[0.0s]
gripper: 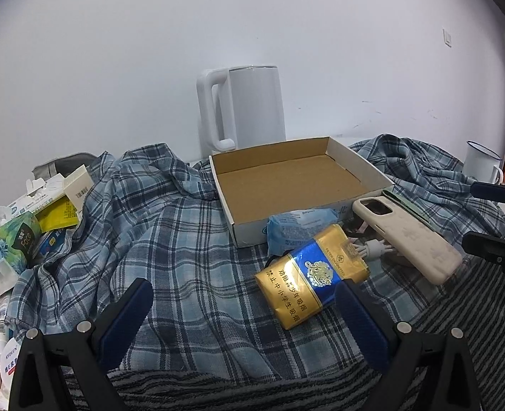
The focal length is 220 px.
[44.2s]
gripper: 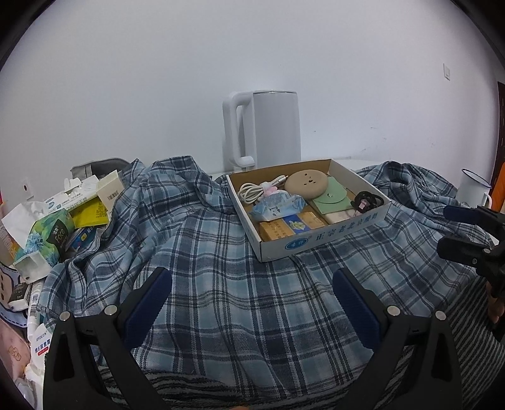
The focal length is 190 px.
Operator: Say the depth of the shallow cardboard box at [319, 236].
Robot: 241mm
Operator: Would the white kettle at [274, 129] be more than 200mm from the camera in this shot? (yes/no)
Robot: yes
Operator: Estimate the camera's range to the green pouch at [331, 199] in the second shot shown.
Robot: 315mm
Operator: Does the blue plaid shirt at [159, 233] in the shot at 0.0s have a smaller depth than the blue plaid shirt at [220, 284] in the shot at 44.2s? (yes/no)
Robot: no
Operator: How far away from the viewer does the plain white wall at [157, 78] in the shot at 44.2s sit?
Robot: 373mm
